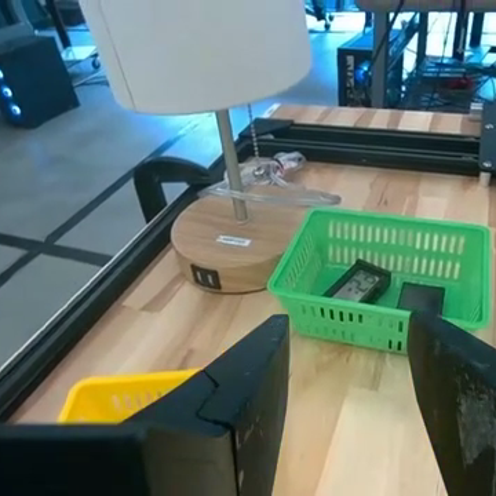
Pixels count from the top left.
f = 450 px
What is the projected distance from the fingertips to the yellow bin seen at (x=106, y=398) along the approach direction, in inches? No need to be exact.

around 5 in

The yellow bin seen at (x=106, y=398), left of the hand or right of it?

left

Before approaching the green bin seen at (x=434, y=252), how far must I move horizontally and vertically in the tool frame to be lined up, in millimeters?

right by 93 mm, then down by 76 mm

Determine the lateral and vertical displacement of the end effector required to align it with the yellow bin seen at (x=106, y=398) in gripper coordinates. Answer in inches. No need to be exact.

left by 5 in, then down by 5 in

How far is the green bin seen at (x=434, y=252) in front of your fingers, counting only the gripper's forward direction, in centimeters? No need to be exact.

around 26 cm

